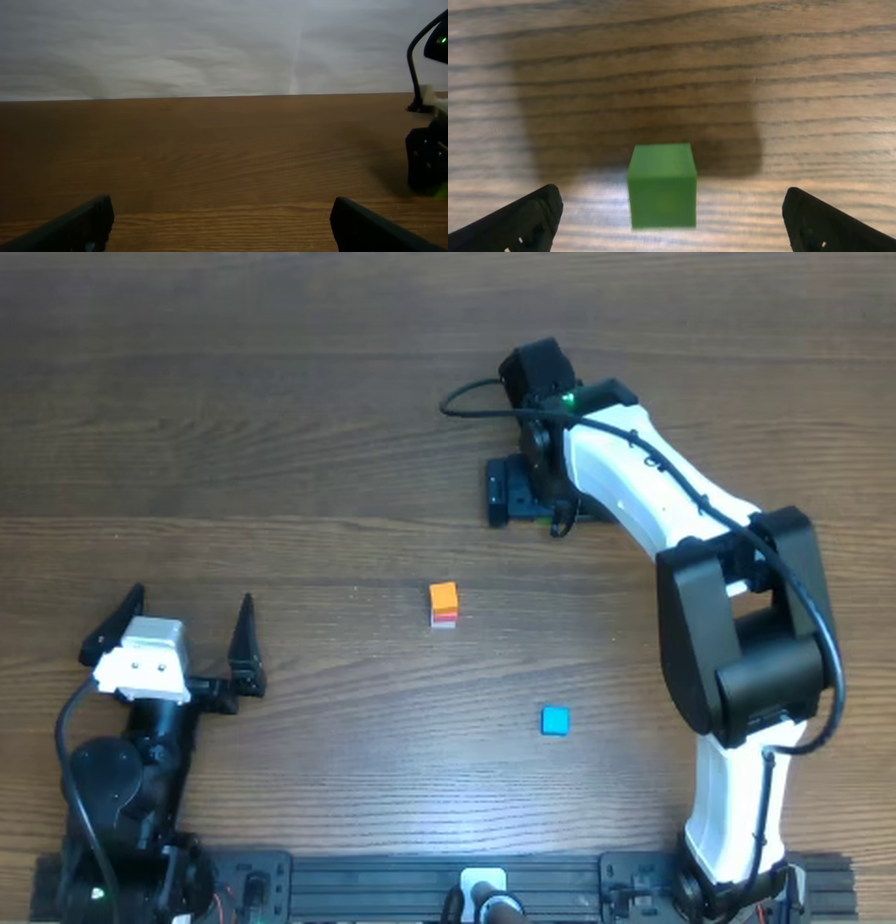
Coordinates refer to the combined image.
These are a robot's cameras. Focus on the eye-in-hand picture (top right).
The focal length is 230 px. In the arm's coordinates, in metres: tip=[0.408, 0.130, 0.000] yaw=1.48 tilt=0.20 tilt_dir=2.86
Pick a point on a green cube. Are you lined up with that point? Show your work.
Green cube: pixel (662, 185)
Going straight down, the gripper lands at: (671, 198)
Gap right in the image ≈ -0.004 m
Gap up in the image ≈ 0.012 m
Image right, in the arm's axes = (cos(yaw), sin(yaw)) = (cos(1.48), sin(1.48)) = (0.091, 0.996)
Image up, in the arm's axes = (-sin(yaw), cos(yaw)) = (-0.996, 0.091)
Move = gap right * image right + gap up * image up = -0.004 * (0.091, 0.996) + 0.012 * (-0.996, 0.091) = (-0.012, -0.003) m
Goal = tip + move = (0.408, 0.130) + (-0.012, -0.003) = (0.396, 0.127) m
Distance to move = sqrt((-0.012)^2 + (-0.003)^2) = 0.012 m
Lined up (within 0.02 m)? 0.012 < 0.02, so yes
